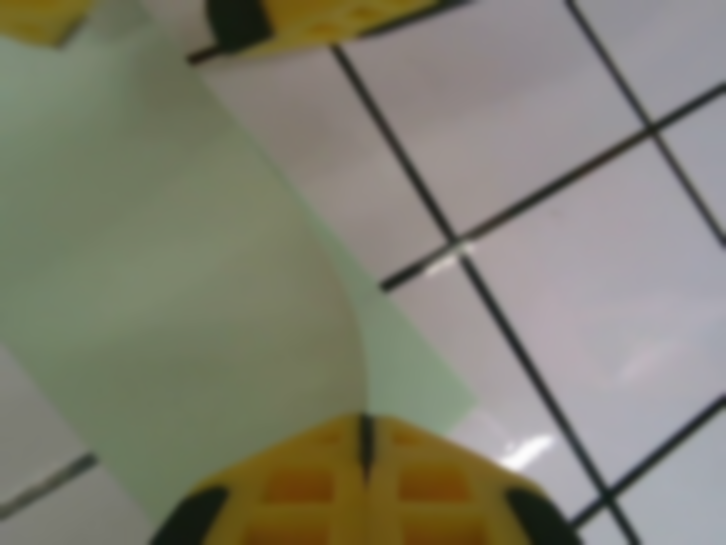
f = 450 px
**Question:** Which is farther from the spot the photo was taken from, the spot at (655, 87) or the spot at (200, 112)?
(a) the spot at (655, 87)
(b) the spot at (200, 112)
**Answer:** a

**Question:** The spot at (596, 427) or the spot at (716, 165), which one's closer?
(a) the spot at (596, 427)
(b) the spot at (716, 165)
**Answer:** a

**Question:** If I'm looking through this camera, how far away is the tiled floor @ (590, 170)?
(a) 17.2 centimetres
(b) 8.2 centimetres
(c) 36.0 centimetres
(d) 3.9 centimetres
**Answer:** a

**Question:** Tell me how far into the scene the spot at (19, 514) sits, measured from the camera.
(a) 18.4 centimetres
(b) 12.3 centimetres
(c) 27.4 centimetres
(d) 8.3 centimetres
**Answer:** b

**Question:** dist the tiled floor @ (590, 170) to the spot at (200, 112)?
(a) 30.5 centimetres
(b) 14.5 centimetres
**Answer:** b

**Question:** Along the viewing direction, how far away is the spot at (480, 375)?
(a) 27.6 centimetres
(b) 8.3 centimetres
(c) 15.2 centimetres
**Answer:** c

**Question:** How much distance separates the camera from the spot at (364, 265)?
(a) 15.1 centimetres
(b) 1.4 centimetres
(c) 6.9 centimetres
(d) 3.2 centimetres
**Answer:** a

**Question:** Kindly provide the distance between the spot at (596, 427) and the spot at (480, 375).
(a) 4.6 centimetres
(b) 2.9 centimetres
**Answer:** a

